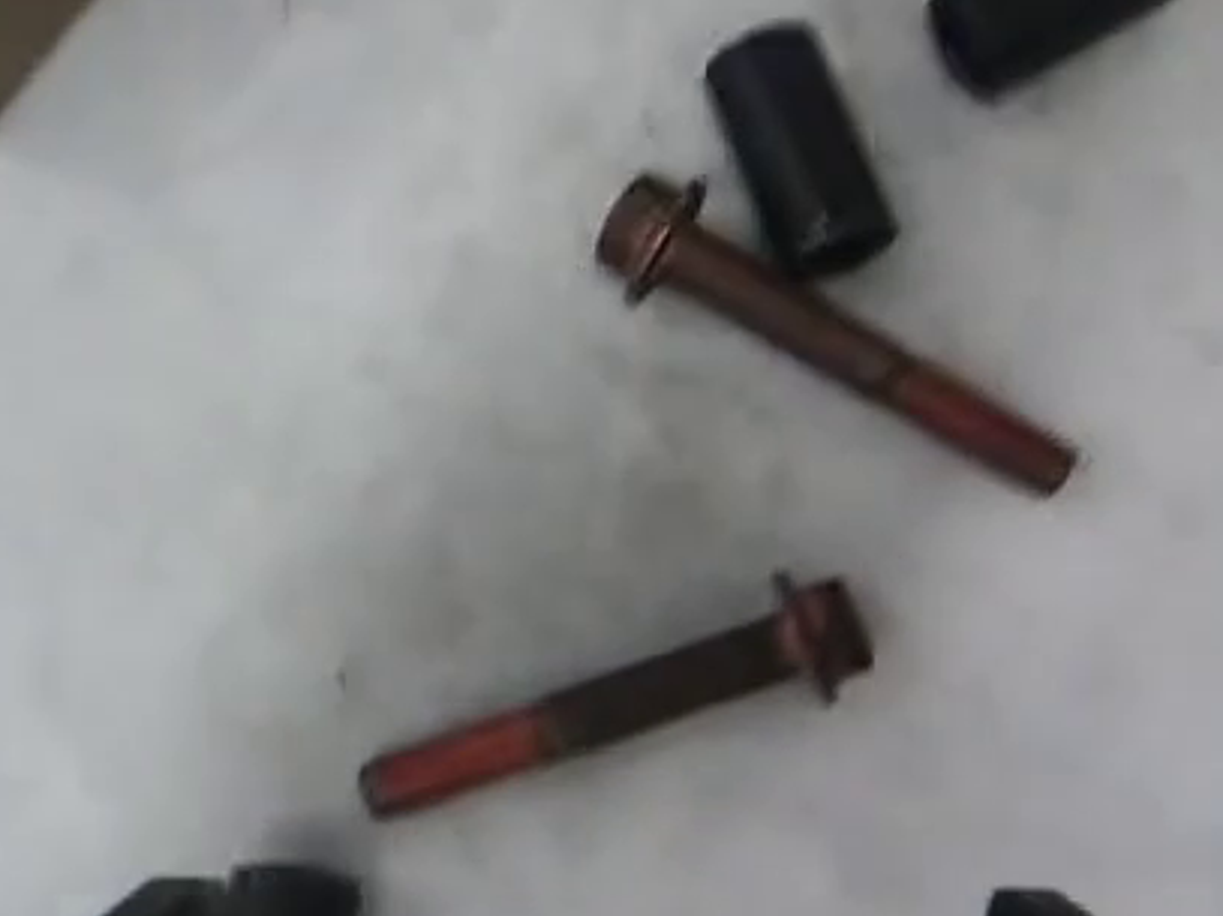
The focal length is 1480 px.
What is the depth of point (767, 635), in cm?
20.2
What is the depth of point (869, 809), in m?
0.208
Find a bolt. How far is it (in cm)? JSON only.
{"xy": [656, 247], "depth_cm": 20.8}
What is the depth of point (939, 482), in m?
0.214
